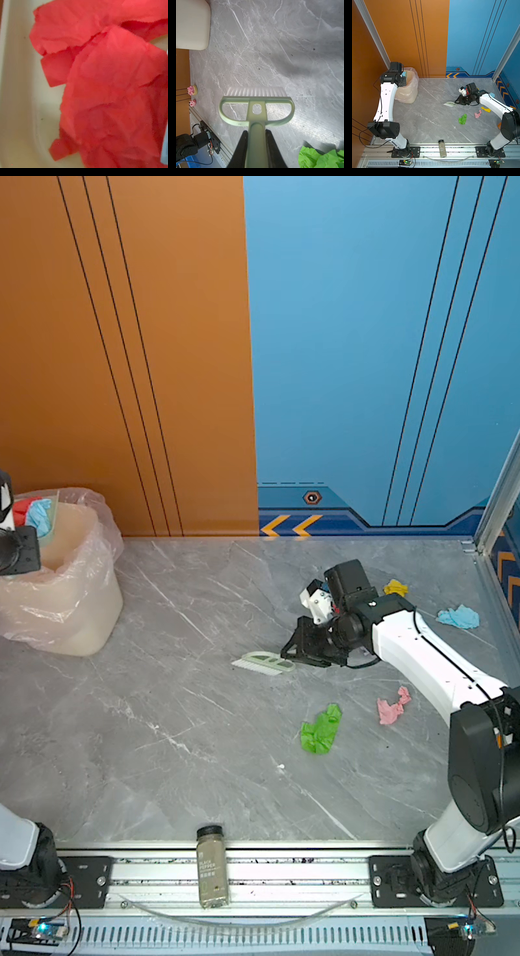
What's farther from the viewpoint: point (69,52) or point (125,88)?
1) point (125,88)
2) point (69,52)
2)

Estimate how far from the lens point (55,69) is.
1) 32 mm
2) 59 mm
3) 199 mm
4) 109 mm
4)

For the log: distance between point (55,69) and point (47,30)? Report lengths in millimetres.
19 mm

Is point (142,120) nearer the camera than point (24,24), or is it the reverse?
1) point (24,24)
2) point (142,120)
2)

Distance of point (69,52) relative to point (24,24)?
1) 58 mm
2) 33 mm
3) 11 mm
4) 19 mm
2)

